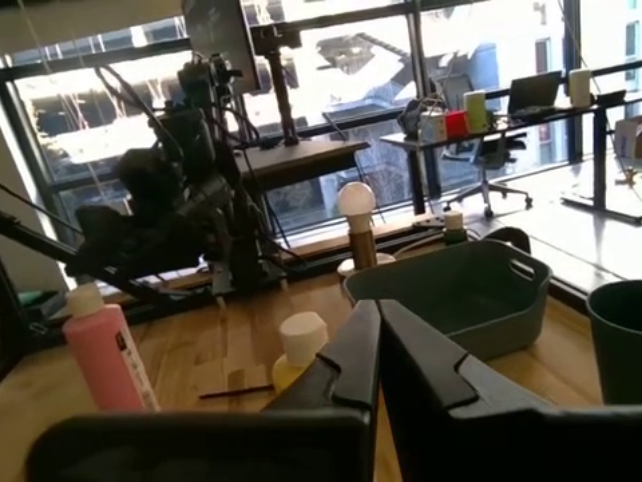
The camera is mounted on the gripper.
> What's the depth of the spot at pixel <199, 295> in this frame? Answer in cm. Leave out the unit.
72.3
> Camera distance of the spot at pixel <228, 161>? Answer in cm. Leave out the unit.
58.1
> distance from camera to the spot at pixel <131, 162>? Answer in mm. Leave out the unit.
451
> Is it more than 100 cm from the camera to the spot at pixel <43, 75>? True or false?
true
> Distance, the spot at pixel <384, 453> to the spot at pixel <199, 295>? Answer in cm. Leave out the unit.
45.2
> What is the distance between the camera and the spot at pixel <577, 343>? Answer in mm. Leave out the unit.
433
